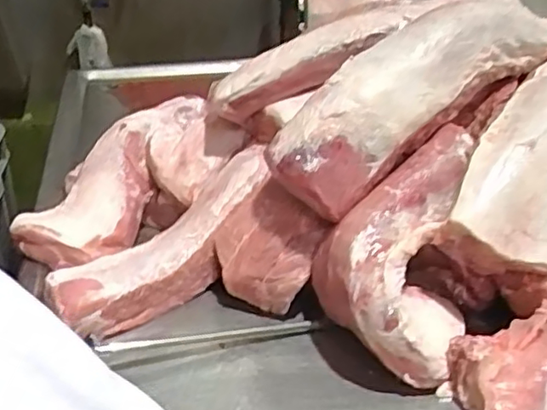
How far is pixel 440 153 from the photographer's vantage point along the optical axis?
0.790m

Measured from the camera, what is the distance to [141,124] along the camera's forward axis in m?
1.031

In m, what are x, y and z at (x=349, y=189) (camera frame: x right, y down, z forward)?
(0.090, -0.019, 0.770)

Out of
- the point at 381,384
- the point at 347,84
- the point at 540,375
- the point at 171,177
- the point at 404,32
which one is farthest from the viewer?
the point at 171,177

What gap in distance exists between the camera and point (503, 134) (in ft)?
2.562

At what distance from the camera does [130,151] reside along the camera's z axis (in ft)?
3.250

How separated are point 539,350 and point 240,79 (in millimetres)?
517

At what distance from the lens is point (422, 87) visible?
795mm

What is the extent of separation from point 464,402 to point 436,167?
27.6 cm

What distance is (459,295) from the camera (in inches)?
31.31

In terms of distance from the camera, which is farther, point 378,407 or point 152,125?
point 152,125

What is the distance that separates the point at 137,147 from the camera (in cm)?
99.0

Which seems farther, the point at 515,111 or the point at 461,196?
the point at 515,111

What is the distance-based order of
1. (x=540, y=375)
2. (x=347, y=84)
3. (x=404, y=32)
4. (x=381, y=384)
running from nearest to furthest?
(x=540, y=375) → (x=381, y=384) → (x=347, y=84) → (x=404, y=32)

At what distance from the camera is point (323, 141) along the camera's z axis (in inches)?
30.23

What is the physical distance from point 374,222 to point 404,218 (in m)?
0.036

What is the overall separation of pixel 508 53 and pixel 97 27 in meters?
1.623

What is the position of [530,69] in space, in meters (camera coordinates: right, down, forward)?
(0.364, -0.193, 0.915)

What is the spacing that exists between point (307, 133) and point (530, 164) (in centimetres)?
25.9

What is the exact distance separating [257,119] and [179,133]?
15.5cm

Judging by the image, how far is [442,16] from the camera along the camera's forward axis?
34.62 inches

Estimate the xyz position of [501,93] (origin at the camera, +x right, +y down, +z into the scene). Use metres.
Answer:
(0.312, -0.153, 0.883)

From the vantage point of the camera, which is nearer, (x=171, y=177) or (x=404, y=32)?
(x=404, y=32)
